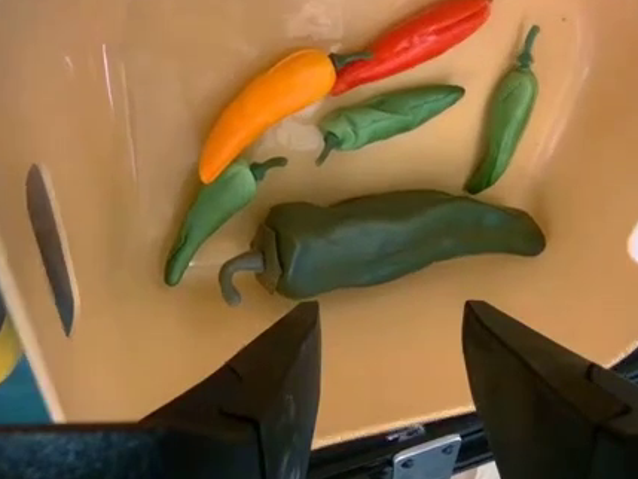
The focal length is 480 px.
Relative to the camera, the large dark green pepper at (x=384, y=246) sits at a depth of 18 cm.
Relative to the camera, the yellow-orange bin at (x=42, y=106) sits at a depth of 10 cm.
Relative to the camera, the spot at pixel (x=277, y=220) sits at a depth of 17 cm.
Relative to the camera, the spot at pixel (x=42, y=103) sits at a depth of 10 cm.
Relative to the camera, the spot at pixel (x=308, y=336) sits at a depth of 9 cm.
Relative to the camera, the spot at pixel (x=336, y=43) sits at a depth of 16 cm.
